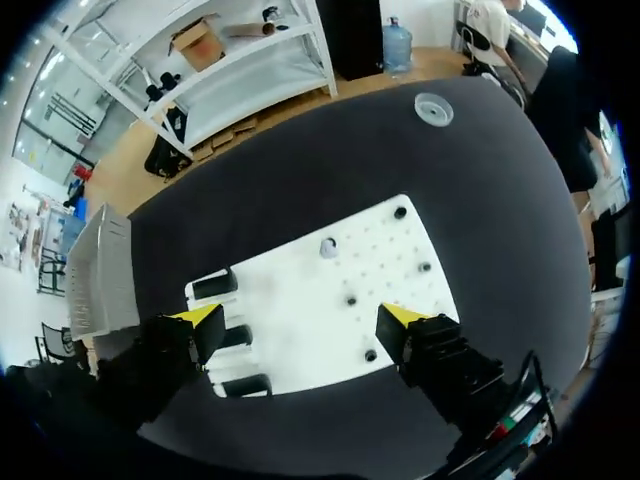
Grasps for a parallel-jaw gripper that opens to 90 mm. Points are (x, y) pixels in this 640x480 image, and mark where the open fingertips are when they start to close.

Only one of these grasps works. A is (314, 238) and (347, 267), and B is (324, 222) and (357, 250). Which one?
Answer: A

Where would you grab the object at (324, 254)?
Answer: [[315, 265], [343, 241]]

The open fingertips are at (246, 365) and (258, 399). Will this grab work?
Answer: Yes

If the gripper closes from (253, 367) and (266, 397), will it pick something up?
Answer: Yes

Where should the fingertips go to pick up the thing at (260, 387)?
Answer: [[247, 366], [262, 398]]

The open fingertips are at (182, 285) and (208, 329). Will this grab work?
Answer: No

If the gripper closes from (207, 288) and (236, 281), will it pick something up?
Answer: No

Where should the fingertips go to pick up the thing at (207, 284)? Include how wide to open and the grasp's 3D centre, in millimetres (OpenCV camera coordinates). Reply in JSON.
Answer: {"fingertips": [[217, 268], [226, 303]], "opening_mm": 43, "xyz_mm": [-99, 60, 225]}

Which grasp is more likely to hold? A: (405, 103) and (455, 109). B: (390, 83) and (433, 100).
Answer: A

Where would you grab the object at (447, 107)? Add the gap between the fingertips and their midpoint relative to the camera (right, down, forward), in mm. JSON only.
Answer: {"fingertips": [[413, 95], [457, 116]], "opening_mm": 76, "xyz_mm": [197, -196, 236]}

